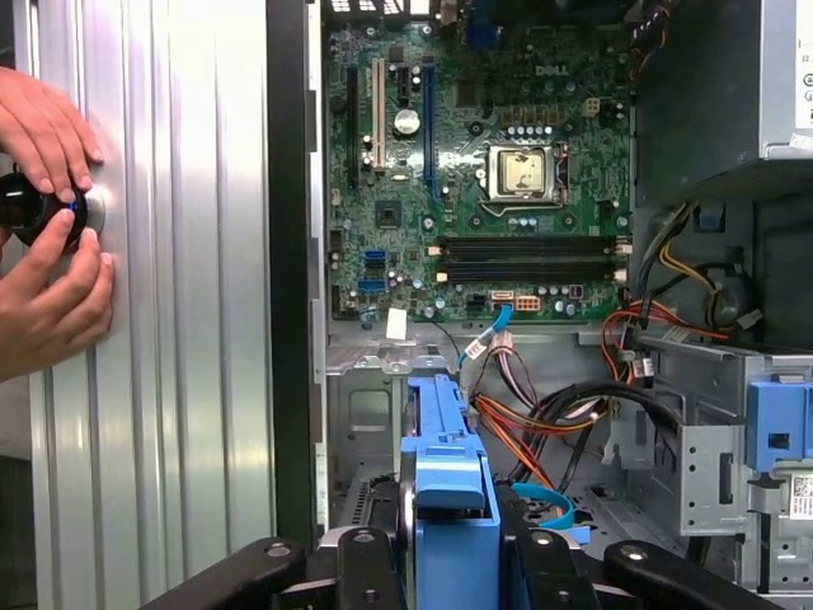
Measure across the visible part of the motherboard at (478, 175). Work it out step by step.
Physical size ≈ 22.1 cm
Opposite edges: (478, 47), (478, 319)
Size in the image = 319 - 47 = 272 px
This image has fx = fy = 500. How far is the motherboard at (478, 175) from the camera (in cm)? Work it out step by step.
Depth = focal length * physical size / size in the image = 500 * 22.1 / 272 = 40.6 cm
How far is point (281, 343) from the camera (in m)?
0.258
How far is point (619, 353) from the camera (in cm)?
39.3
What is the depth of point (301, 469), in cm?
26.0
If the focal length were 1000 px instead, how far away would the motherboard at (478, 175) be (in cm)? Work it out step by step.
Depth = focal length * physical size / size in the image = 1000 * 22.1 / 272 = 81.2 cm
